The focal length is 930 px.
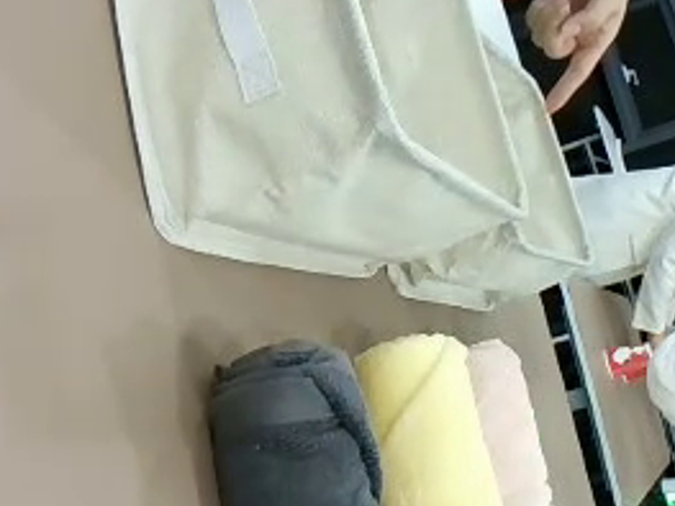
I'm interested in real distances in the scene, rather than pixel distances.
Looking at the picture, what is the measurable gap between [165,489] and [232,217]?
143 millimetres

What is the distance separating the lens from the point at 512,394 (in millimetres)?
738

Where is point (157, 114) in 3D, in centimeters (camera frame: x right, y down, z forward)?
(-9.4, -7.2, 47.8)

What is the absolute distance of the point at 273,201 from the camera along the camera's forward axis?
46.5cm

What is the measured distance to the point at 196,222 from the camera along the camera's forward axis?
1.571ft

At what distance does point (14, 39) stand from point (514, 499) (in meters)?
0.516

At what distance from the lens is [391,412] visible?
59.3 cm

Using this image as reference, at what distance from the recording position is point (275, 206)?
474mm

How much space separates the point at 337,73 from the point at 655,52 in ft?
14.455

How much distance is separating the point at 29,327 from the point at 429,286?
475mm

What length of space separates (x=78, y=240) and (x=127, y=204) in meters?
0.048

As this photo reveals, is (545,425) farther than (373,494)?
Yes

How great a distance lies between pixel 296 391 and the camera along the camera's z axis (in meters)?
0.426

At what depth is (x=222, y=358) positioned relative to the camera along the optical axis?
49.0cm

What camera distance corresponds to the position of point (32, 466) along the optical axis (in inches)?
13.36

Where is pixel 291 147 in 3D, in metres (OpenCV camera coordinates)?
(-0.023, -0.051, 0.448)

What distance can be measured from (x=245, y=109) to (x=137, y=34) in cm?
8.5

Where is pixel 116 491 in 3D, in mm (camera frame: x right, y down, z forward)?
(-94, 99, 378)

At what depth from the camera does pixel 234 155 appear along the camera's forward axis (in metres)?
0.461
